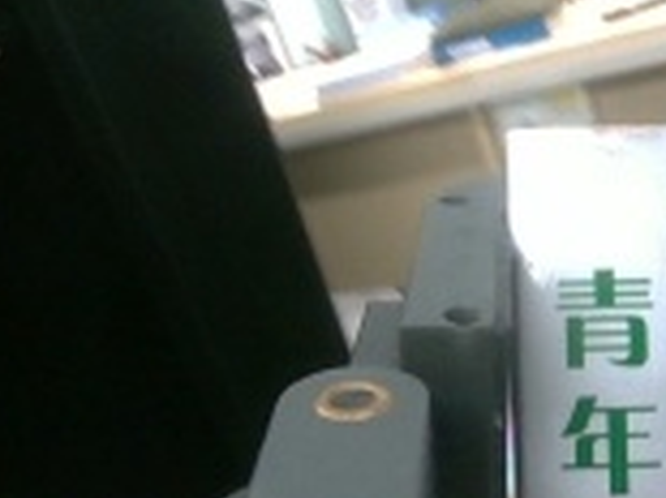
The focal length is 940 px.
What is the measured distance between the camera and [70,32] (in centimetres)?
144.5

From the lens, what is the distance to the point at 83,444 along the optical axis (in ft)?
5.094

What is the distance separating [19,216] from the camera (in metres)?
1.484

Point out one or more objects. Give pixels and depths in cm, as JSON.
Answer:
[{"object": "white-spined bound magazine", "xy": [607, 487], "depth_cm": 9.0}]

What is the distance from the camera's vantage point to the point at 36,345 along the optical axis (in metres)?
1.497

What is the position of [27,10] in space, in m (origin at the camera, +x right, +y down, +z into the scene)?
(-0.436, -0.352, 1.448)

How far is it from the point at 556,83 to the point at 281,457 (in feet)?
4.999

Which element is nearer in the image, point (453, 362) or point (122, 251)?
point (453, 362)

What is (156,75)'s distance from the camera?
1.459 metres

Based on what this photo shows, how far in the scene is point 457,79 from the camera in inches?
63.54

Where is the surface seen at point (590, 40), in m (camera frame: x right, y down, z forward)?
(0.418, -0.338, 1.456)

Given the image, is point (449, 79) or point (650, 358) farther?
point (449, 79)

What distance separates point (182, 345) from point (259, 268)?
20.0 centimetres

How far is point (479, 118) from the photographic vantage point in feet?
5.350

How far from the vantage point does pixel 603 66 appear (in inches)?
57.35

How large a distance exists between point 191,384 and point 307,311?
0.274 metres
